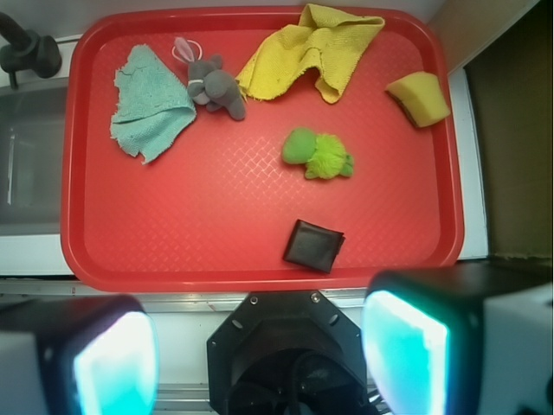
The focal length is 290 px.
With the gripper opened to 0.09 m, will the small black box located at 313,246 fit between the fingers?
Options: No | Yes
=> Yes
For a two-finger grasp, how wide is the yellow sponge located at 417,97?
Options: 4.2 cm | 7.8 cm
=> 4.2 cm
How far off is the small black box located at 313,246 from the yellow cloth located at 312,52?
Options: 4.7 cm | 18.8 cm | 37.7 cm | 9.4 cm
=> 18.8 cm
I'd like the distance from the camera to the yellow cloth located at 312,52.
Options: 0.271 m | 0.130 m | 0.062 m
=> 0.271 m
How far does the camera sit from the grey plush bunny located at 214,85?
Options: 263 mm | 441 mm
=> 263 mm
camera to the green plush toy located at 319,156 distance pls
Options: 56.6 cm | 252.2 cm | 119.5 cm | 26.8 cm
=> 26.8 cm
